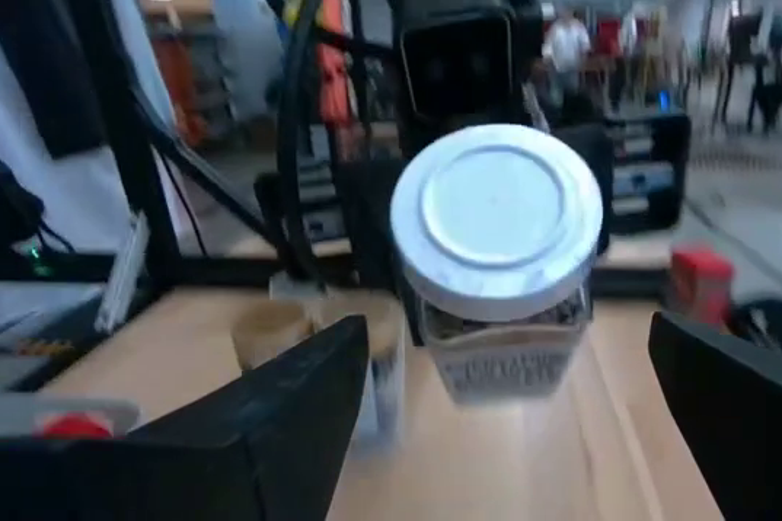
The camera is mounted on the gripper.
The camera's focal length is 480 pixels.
> Planning a pinch grasp: is the white lid narrower than the 90 millimeters finger gap? (Y/N)
Y
